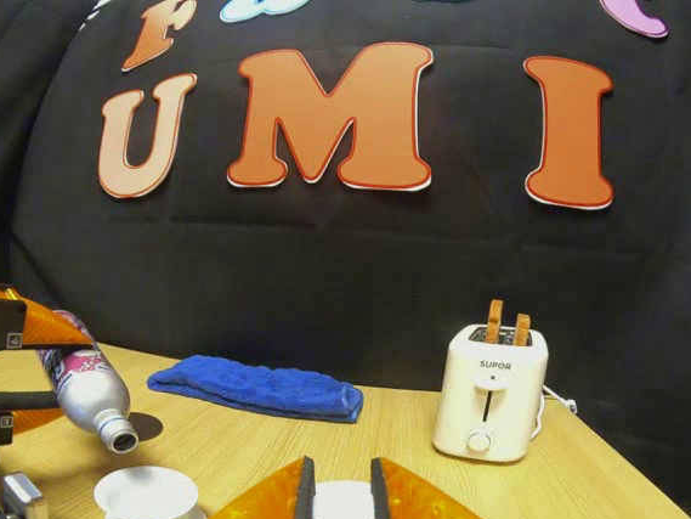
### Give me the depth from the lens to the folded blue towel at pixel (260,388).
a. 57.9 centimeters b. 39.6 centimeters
a

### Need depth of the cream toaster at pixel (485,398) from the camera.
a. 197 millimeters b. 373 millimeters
b

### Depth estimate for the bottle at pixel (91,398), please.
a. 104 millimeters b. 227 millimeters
b

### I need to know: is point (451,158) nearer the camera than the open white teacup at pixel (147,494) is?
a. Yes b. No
b

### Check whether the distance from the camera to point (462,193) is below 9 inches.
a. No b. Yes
a

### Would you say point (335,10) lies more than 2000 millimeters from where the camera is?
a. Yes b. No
b

